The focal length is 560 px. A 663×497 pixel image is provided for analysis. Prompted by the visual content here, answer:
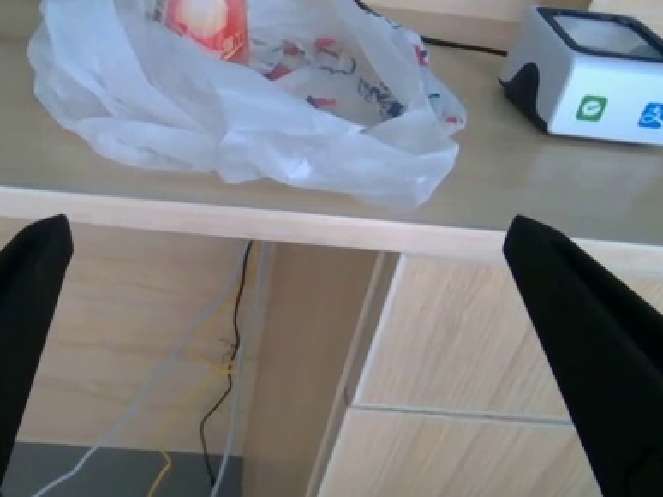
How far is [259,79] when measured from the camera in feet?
0.780

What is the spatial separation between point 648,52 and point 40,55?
436mm

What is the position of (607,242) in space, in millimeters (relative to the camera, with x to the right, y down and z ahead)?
(147, -3, 329)

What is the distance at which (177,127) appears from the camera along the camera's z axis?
0.302 m

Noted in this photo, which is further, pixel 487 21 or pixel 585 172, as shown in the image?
pixel 487 21

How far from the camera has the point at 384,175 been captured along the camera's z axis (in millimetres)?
260

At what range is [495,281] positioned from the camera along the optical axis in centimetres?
34.3

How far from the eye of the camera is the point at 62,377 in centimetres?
101.7

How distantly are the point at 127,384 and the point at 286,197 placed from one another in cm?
86.2

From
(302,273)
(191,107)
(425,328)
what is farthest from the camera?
(302,273)

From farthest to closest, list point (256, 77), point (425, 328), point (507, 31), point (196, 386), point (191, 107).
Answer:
point (196, 386)
point (507, 31)
point (425, 328)
point (191, 107)
point (256, 77)

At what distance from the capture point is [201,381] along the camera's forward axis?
3.410 ft

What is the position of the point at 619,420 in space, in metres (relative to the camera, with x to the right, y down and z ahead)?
(0.045, 0.027, 0.095)

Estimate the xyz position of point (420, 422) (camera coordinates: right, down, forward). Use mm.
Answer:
(63, 128, 424)

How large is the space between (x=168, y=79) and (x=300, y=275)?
32.3 centimetres

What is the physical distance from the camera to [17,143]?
1.037ft

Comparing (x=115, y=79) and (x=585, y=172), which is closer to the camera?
(x=115, y=79)

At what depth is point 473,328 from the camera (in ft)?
1.206

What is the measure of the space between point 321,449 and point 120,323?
2.012 ft

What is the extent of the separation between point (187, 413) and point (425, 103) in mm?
936

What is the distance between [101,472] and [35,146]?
38.17 inches

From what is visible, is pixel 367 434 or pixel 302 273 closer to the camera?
pixel 367 434

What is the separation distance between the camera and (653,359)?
9.9 cm
